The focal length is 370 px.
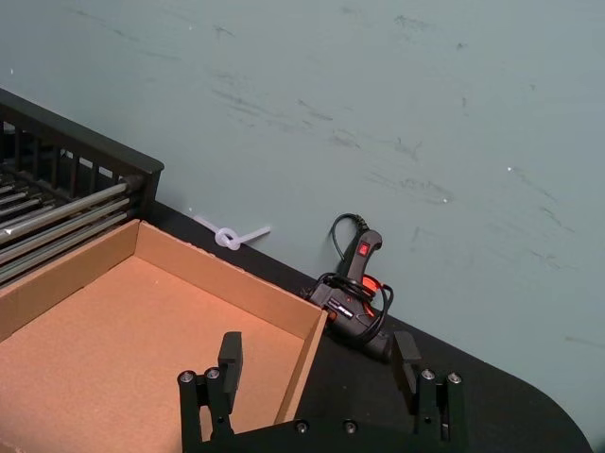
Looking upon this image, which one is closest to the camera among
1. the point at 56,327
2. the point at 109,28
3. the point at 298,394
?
the point at 298,394

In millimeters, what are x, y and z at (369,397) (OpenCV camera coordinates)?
(55, 142, 316)

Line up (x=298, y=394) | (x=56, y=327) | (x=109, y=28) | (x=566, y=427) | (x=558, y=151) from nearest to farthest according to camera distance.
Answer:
(x=298, y=394), (x=56, y=327), (x=558, y=151), (x=566, y=427), (x=109, y=28)

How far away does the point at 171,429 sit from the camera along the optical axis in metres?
0.235

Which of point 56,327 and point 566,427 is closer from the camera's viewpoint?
point 56,327

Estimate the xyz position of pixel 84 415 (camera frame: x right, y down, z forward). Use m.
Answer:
(-0.134, 0.112, 0.224)

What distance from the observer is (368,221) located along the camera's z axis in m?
0.401

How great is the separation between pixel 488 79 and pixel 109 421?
38.8 centimetres

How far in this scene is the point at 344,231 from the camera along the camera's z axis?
0.413 m

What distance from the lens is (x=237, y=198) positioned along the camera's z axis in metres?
0.439

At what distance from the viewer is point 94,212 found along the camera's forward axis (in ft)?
0.980

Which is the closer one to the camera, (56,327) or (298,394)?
(298,394)

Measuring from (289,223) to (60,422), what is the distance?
0.276 meters

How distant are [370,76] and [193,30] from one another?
7.56 inches

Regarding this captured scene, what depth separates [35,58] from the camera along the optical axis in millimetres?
459

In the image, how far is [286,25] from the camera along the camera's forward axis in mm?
356

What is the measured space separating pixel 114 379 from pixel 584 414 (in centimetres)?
47.7

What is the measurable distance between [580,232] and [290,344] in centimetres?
28.9

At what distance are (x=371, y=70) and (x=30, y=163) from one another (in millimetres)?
375

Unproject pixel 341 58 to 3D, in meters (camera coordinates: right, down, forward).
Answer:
(0.035, -0.165, 0.351)

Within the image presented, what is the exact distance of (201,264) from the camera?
0.349 metres

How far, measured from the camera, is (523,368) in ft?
1.346

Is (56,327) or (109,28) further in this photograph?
(109,28)
